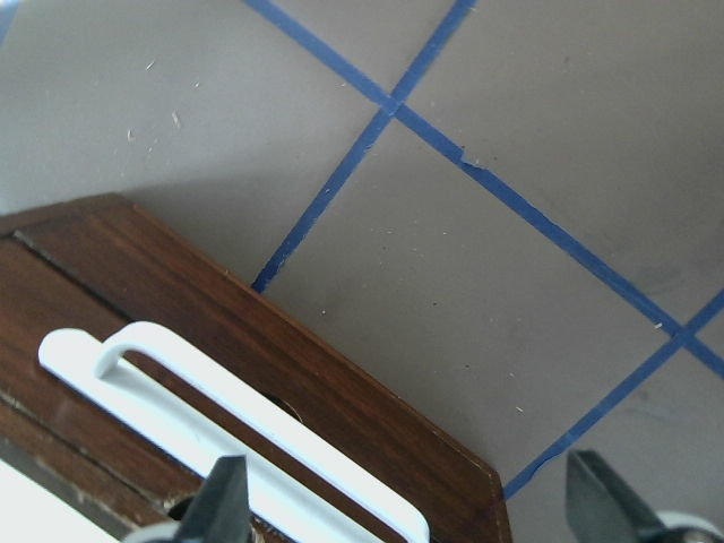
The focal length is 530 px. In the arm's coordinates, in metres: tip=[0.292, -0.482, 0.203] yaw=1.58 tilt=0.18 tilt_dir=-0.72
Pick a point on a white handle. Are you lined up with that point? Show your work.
White handle: at (147, 338)
Going straight down, the gripper lands at: (418, 287)
Error right in the picture ≈ -0.103 m
Error up in the picture ≈ 0.022 m (measured in the arm's xy plane; from this camera angle, the point appears below the landing spot)
Picture right, in the arm's axes = (cos(yaw), sin(yaw)) = (cos(1.58), sin(1.58)) = (-0.009, 1.000)
Picture up, in the arm's axes = (-sin(yaw), cos(yaw)) = (-1.000, -0.009)
Move = error right · picture right + error up · picture up = -0.103 · (-0.009, 1.000) + 0.022 · (-1.000, -0.009) = (-0.021, -0.103) m
Goal = tip + move = (0.292, -0.482) + (-0.021, -0.103) = (0.271, -0.585) m
Distance to move = √((-0.021)² + (-0.103)²) = 0.105 m
Lined up (within 0.02 m)? 0.105 ≥ 0.02, so no
